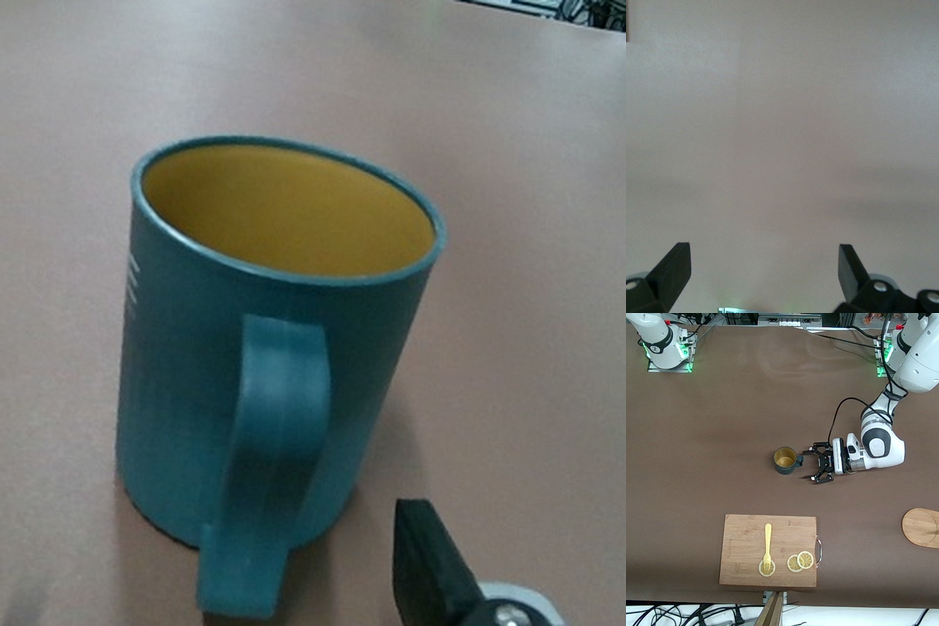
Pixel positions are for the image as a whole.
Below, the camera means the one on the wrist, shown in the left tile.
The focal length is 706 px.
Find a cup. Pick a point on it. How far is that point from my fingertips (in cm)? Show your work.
Where the fingertips would meet: at (190, 511), depth ≈ 16.4 cm
Cup: at (267, 274), depth ≈ 14.2 cm
Forward = object depth − fingertip depth = 14.2 − 16.4 = -2.2 cm
Right of the fingertips ≈ 1.7 cm
Down from the fingertips ≈ -5.6 cm
Straight-line distance = √(forward² + right² + down²) = √((-2.2)² + 1.7² + (-5.6)²) = 6.3 cm
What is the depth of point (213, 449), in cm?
16.8
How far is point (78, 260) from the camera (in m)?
0.312
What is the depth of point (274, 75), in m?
0.637
